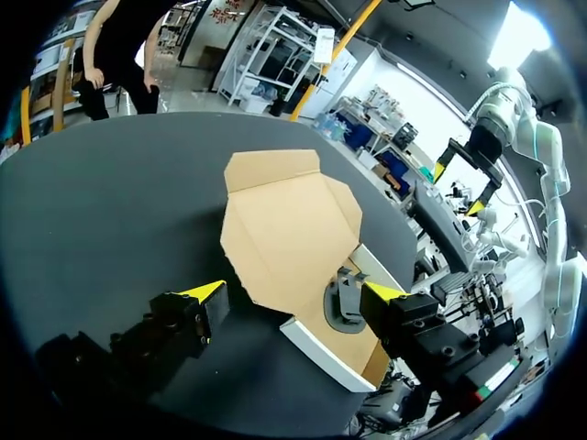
camera range gap the spot at pixel (338, 254) over the lid located at (289, 220): 0.038 metres.
depth of the spot at pixel (455, 185): 3.194 metres.
the stand located at (343, 302) camera range: 0.236 metres.
